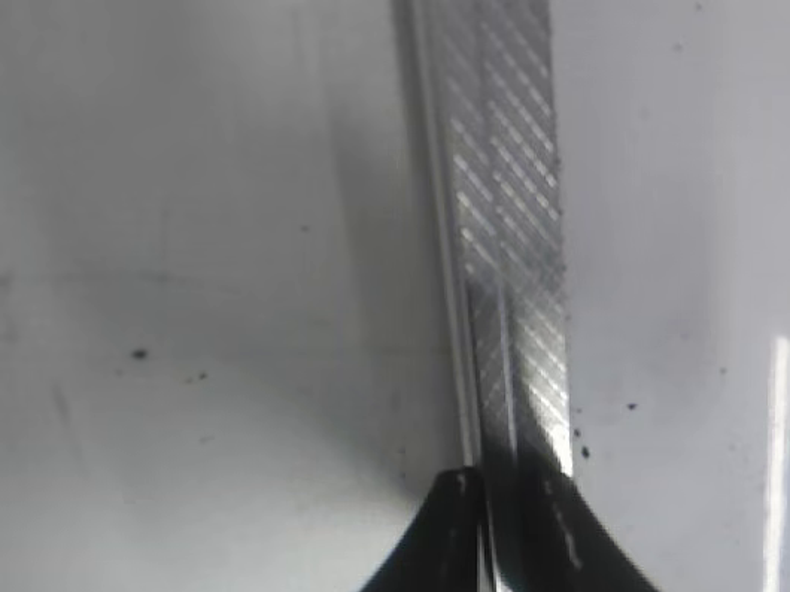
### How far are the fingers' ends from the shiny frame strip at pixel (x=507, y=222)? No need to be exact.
around 0.05 m

